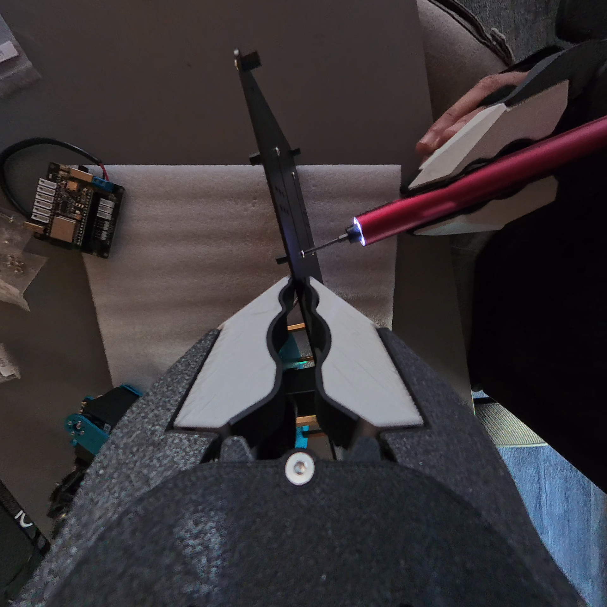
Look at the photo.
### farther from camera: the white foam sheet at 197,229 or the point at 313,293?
white foam sheet at 197,229

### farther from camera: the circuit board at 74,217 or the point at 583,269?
point at 583,269

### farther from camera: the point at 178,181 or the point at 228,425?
point at 178,181

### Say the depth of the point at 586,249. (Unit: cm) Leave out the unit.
25.3

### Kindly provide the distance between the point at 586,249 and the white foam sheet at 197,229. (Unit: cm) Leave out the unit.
38.6

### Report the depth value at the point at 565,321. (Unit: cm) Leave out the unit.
27.4

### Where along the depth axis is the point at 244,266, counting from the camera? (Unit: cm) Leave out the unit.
26.1

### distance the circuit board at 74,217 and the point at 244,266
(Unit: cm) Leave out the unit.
14.8

